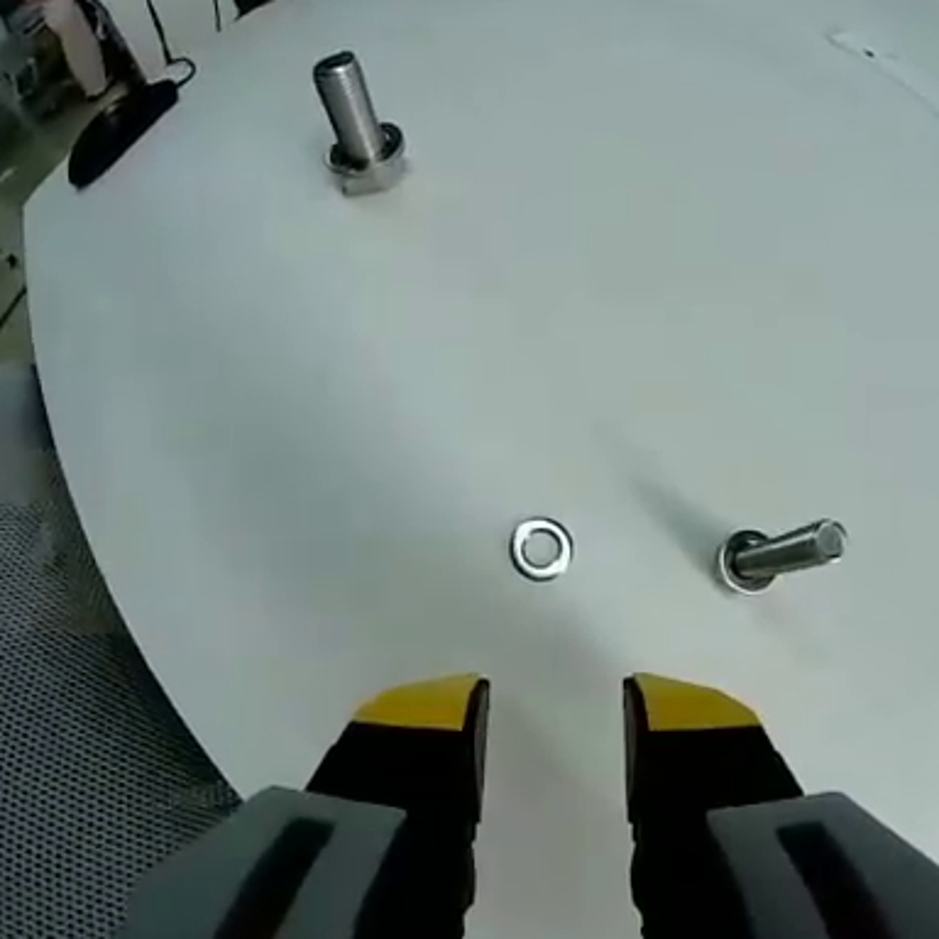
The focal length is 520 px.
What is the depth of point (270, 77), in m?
0.26
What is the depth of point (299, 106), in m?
0.24
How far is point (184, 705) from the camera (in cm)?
14.4
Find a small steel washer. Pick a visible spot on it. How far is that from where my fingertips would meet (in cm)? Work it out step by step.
Where the fingertips would meet: pixel (575, 665), depth ≈ 12.8 cm
Small steel washer: pixel (529, 529), depth ≈ 16.1 cm
Forward = object depth - fingertip depth = 16.1 - 12.8 = 3.3 cm
Right of the fingertips ≈ -1.2 cm
Down from the fingertips ≈ -3.2 cm
Distance = √(forward² + right² + down²) = √(3.3² + (-1.2)² + (-3.2)²) = 4.8 cm
